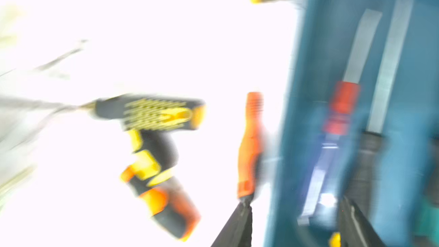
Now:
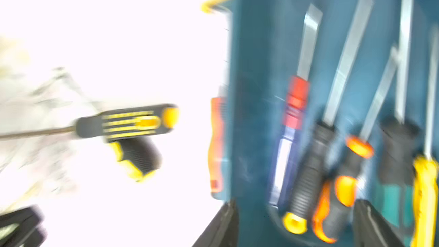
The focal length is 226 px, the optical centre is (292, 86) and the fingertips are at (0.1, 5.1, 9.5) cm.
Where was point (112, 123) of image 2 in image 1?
[136, 108]
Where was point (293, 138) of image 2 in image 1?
[336, 146]
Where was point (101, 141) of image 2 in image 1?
[119, 126]
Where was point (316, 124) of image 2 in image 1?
[361, 133]
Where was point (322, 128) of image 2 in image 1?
[369, 138]
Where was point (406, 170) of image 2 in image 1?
out of view
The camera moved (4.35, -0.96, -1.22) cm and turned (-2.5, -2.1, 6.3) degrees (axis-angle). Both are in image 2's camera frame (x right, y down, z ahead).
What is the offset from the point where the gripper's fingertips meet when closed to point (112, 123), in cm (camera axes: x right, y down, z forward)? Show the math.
Match in image 1: (136, 108)
Lens distortion: small
Without the rotation = (136, 108) rotated by (2.5, 2.1, -6.3) degrees = (151, 114)
Parallax in x = 151 - 112 = 39 px
Pixels from centre = 151 - 292 = -141 px
Depth = (focal length * move right - pixels from centre * move ahead) / parallax = (226 * 4.35 - (-141) * (-1.22)) / 39 = (983.1 - 172.02) / 39 = 811.08 / 39 = 20.8 cm
Right of the camera ~ -16.6 cm
Down from the camera ~ 3.2 cm
Offset = (right, down, depth) - fingertips = (-16.6, 3.2, 20.8) - (0.1, 5.1, 9.5) = (-16.7, -1.9, 11.3) cm
Would the fingertips close on that exact spot? no
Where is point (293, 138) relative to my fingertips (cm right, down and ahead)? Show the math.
Match in image 1: (336, 146)
Lens distortion: small
Without the rotation = (336, 146) rotated by (2.5, 2.1, -6.3) degrees = (350, 130)
Parallax in x = 350 - 293 = 57 px
Pixels from centre = 350 - 292 = 58 px
Depth = (focal length * move right - pixels from centre * move ahead) / parallax = (226 * 4.35 - 58 * (-1.22)) / 57 = (983.1 - (-70.76)) / 57 = 1053.86 / 57 = 18.5 cm
Right of the camera ~ 0.0 cm
Down from the camera ~ 4.0 cm
Offset = (right, down, depth) - fingertips = (0.0, 4.0, 18.5) - (0.1, 5.1, 9.5) = (-0.1, -1.1, 9.0) cm
Would the fingertips close on that exact spot? no
